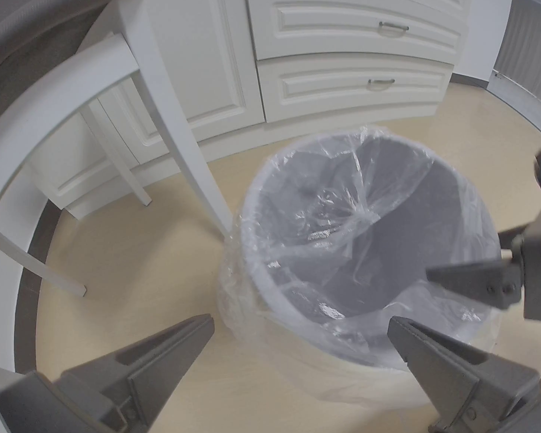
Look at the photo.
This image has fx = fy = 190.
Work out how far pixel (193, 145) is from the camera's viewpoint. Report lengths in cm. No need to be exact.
About 21 cm.
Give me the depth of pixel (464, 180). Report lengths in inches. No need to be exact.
About 5 in.
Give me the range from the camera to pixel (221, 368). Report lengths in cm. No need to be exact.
The camera is 27 cm from pixel (221, 368).
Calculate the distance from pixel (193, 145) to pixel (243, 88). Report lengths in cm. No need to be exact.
That's roughly 35 cm.
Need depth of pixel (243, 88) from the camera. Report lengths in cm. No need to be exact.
Its depth is about 45 cm.
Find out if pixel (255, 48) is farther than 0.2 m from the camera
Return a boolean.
true
